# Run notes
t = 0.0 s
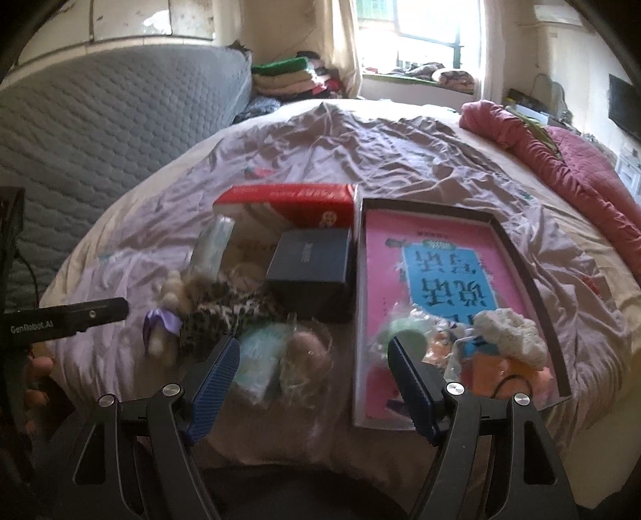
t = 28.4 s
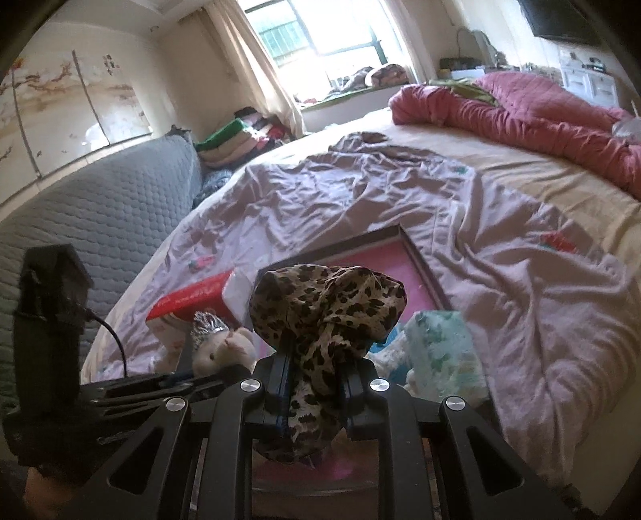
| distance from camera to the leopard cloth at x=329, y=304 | 4 inches |
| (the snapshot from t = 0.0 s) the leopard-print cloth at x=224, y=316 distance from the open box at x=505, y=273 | 13 inches |
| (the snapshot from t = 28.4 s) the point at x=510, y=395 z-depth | 5 inches |
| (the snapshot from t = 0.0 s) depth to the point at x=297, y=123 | 25 inches |
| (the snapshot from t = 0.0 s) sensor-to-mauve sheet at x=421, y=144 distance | 24 inches |
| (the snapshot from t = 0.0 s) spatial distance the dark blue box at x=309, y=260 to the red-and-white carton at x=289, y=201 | 3 inches |
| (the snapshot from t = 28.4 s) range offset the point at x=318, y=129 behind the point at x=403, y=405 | 95 inches |
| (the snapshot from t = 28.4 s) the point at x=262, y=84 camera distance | 77 inches |
